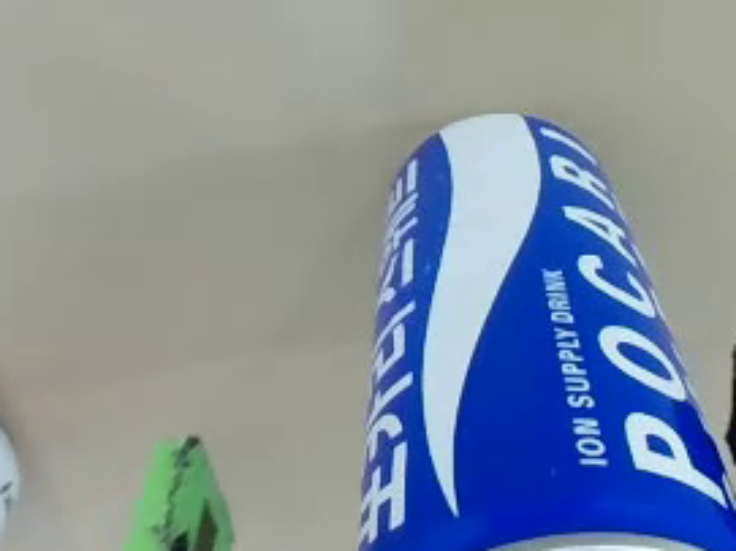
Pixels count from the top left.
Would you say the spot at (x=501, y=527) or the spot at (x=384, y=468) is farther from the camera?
The spot at (x=384, y=468)
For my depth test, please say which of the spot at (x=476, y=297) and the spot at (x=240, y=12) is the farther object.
The spot at (x=240, y=12)
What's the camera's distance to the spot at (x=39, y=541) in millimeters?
Around 285 mm
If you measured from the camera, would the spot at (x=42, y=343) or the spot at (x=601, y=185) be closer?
The spot at (x=601, y=185)
